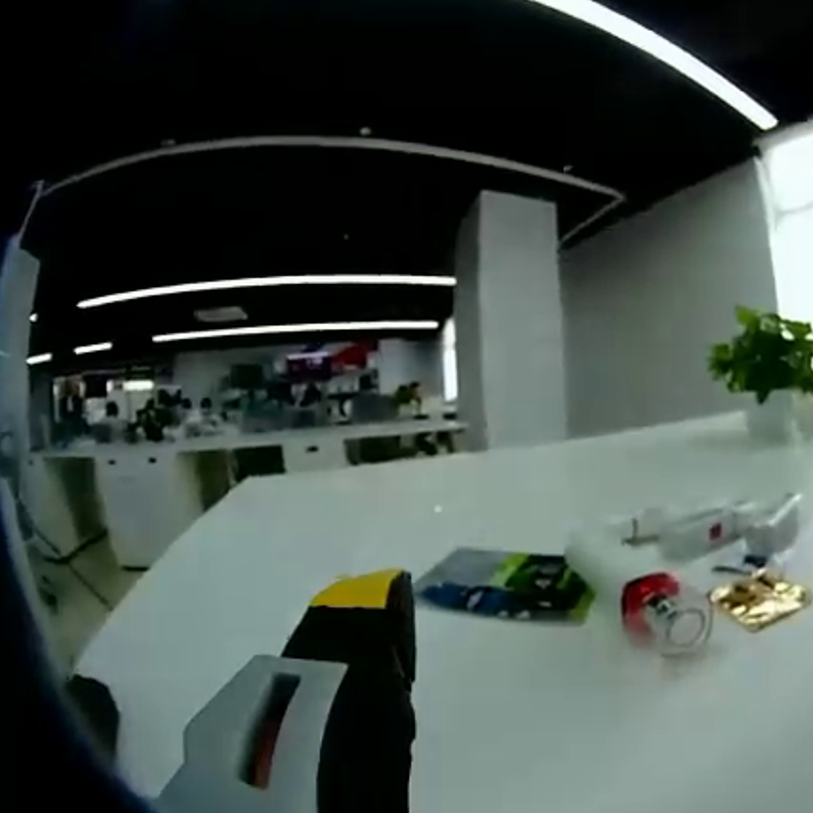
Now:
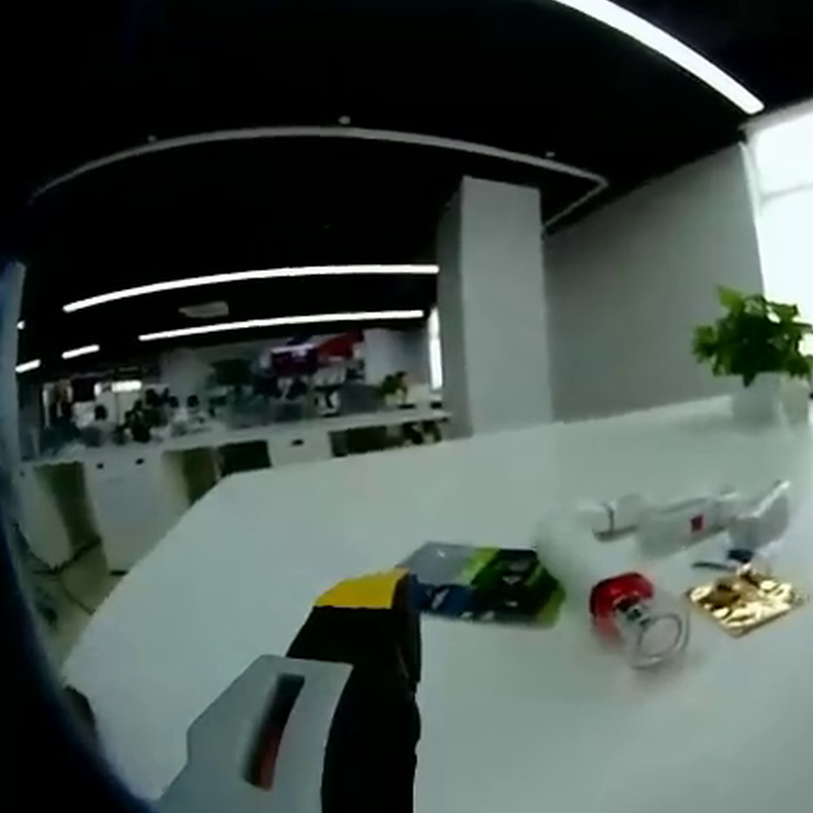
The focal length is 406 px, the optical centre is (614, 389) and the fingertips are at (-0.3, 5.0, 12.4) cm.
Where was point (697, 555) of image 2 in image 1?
[716, 560]
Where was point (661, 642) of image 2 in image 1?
[687, 633]
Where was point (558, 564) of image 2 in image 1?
[588, 568]
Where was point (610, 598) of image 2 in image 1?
[640, 595]
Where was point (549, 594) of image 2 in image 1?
[579, 595]
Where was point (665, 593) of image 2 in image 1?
[690, 589]
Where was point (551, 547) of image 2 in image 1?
[580, 552]
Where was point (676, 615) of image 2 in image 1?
[700, 610]
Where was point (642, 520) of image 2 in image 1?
[664, 531]
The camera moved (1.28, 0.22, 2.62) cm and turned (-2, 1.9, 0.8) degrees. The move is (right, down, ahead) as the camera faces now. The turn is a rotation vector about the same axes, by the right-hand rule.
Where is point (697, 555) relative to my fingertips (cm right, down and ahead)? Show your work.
Same point in image 1: (716, 560)
Lens distortion: too large to triangulate
Estimated depth ≈ 32.3 cm
Right of the camera ≈ 7.1 cm
Down from the camera ≈ 14.2 cm
Offset = (right, down, depth) - fingertips = (7.1, 14.2, 32.3) - (-0.3, 5.0, 12.4) = (7.4, 9.2, 19.9) cm
If I closed now, would that point be between the fingertips? no
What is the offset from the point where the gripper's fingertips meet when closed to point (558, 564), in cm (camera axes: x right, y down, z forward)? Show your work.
Same point in image 1: (588, 568)
Lens distortion: too large to triangulate
Estimated depth ≈ 27.5 cm
Right of the camera ≈ -4.1 cm
Down from the camera ≈ 12.8 cm
Offset = (right, down, depth) - fingertips = (-4.1, 12.8, 27.5) - (-0.3, 5.0, 12.4) = (-3.8, 7.8, 15.1) cm
If I closed now, would that point be between the fingertips? no
